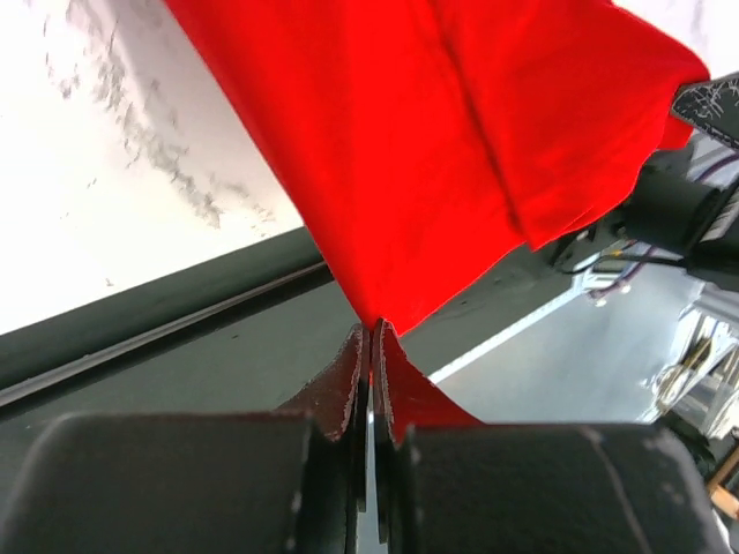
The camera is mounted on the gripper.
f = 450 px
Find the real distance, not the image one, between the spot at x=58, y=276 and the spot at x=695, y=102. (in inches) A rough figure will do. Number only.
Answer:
11
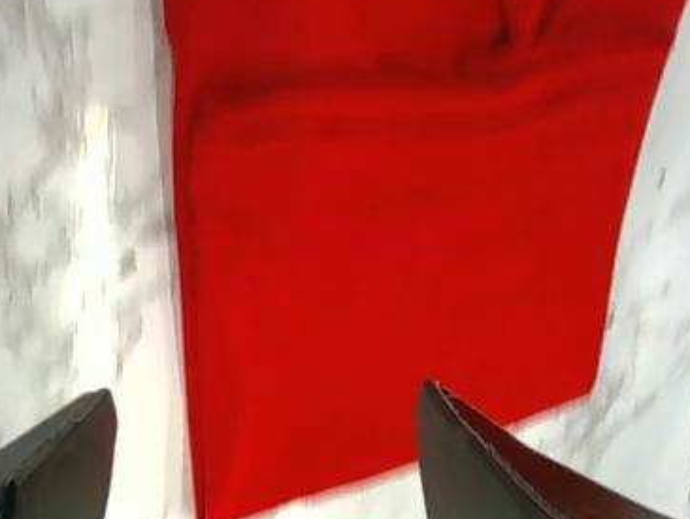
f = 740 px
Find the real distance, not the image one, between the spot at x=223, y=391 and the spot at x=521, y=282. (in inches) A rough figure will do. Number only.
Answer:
7
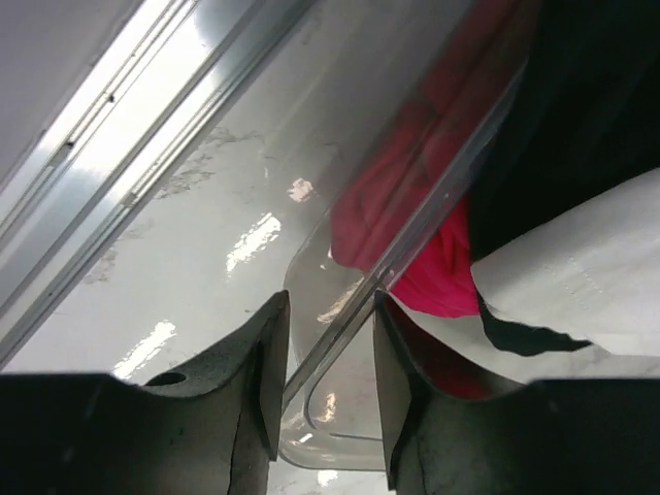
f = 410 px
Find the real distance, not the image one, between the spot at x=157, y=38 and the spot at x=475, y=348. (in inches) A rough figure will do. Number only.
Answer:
13
